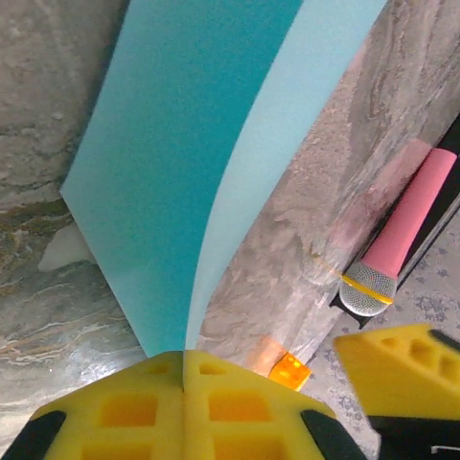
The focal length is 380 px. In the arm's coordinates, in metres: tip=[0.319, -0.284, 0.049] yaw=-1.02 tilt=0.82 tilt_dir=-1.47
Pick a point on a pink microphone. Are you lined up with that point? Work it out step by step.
Pink microphone: pixel (405, 235)
Going straight down, the gripper lands at: (99, 291)
Offset right in the picture ≈ 0.310 m
Offset up in the picture ≈ -0.169 m, after correcting for the viewing angle (in raw pixels, the point is above the landing spot)
Picture right, in the arm's axes = (cos(yaw), sin(yaw)) = (cos(-1.02), sin(-1.02)) = (0.523, -0.852)
Picture up, in the arm's axes = (-sin(yaw), cos(yaw)) = (0.852, 0.523)
Move = offset right * picture right + offset up * picture up = 0.310 * (0.523, -0.852) + (-0.169) * (0.852, 0.523) = (0.018, -0.353) m
Goal = tip + move = (0.319, -0.284) + (0.018, -0.353) = (0.337, -0.637) m
Distance to move = sqrt(0.018^2 + (-0.353)^2) = 0.353 m
Lined up (within 0.02 m)? 0.353 >= 0.02, so no
